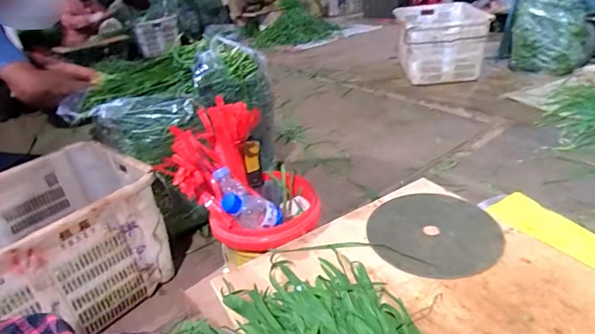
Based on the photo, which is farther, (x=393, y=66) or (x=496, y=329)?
(x=393, y=66)

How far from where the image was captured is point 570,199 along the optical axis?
120.4 centimetres

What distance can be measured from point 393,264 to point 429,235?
0.09 m

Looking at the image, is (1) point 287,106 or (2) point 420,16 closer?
(1) point 287,106

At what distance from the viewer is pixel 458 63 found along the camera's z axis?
1.99 m

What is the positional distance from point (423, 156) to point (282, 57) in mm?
1594

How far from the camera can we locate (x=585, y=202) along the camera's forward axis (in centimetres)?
118.0

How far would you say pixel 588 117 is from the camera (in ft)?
5.14

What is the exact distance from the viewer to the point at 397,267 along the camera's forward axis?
0.60 metres

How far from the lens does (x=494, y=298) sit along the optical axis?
0.53 meters

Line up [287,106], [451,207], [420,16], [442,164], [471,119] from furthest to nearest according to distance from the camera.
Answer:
[420,16] > [287,106] > [471,119] > [442,164] > [451,207]

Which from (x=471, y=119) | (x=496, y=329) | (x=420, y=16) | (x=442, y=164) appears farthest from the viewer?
(x=420, y=16)

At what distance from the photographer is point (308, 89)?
90.15 inches

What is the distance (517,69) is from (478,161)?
0.91m

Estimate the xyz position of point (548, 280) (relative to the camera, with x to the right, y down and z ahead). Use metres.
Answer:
(0.344, 0.156, 0.546)

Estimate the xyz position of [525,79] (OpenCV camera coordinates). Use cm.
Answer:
(112.4, -43.4, 196.8)

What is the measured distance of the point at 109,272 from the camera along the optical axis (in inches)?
38.20

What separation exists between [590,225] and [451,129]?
2.246ft

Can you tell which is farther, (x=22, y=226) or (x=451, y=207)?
(x=22, y=226)

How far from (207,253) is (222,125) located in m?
0.60

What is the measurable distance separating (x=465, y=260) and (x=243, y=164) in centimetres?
42.4

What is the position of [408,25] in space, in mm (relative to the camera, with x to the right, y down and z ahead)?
(555, -709, 1993)

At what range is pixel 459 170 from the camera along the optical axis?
4.669 feet
